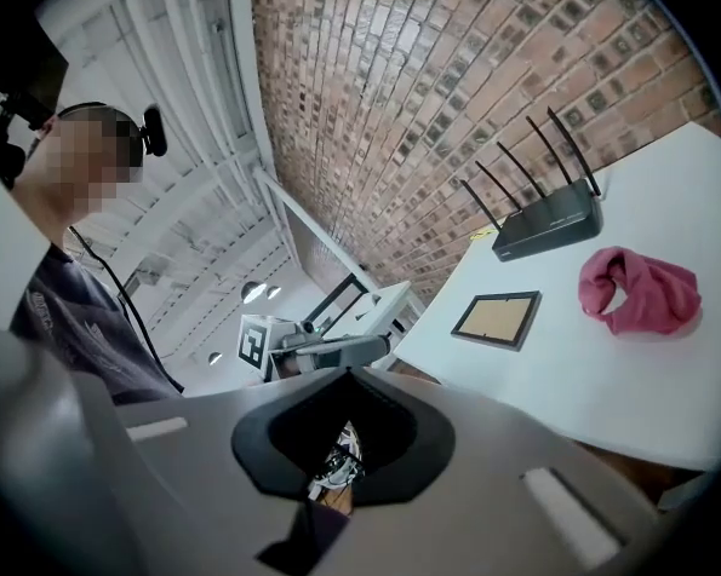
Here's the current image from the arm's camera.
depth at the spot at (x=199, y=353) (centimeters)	326.0
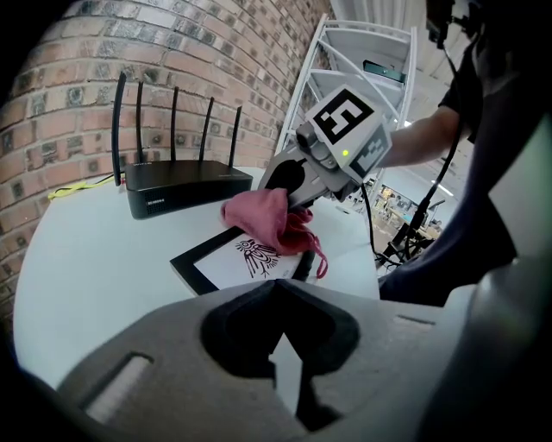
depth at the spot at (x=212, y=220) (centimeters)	18.7
